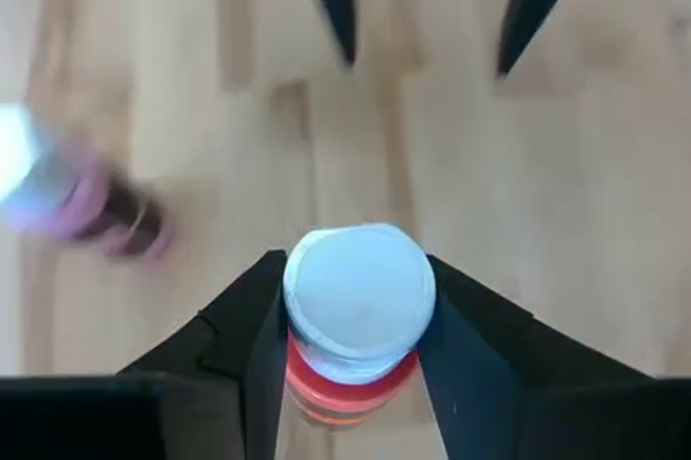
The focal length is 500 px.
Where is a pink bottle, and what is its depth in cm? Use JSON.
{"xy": [20, 174], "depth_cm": 13.4}
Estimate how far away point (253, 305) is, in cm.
8.0
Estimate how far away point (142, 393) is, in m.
0.035
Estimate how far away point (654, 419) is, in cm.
4.1
